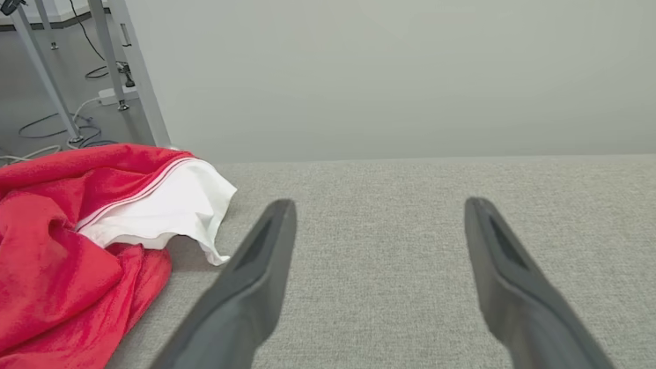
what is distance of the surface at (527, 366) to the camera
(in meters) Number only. 0.068
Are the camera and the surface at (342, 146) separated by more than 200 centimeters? No
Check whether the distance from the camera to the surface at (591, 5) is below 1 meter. Yes
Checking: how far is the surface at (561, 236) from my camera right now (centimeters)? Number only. 32.7
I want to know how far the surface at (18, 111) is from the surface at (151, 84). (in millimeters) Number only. 1351
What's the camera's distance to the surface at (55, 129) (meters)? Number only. 1.541
